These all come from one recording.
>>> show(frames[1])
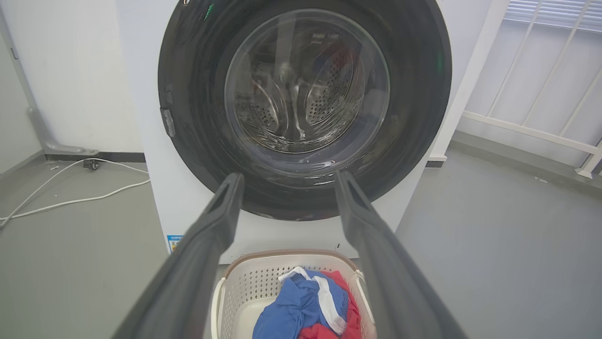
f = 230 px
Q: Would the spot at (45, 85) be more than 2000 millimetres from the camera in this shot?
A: no
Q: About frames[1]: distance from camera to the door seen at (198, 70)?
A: ~354 millimetres
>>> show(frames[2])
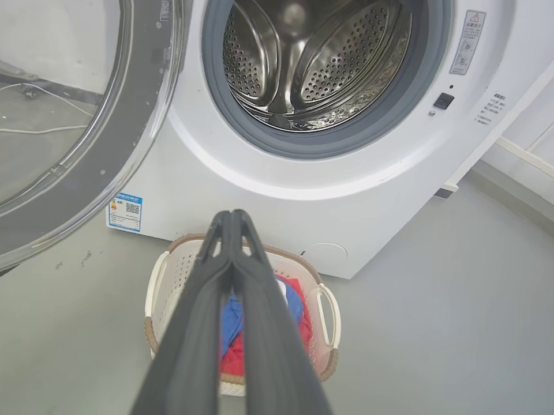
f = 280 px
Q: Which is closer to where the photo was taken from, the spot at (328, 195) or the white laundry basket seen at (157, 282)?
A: the white laundry basket seen at (157, 282)
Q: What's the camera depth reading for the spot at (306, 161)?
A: ~516 millimetres
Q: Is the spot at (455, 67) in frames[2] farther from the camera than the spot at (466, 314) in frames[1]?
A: no
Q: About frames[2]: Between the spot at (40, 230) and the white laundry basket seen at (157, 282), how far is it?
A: ~217 millimetres
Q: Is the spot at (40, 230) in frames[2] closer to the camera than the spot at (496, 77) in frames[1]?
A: yes
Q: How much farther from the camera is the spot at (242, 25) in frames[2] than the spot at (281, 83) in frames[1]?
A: 233 millimetres
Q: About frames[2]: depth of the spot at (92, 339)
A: ~456 millimetres
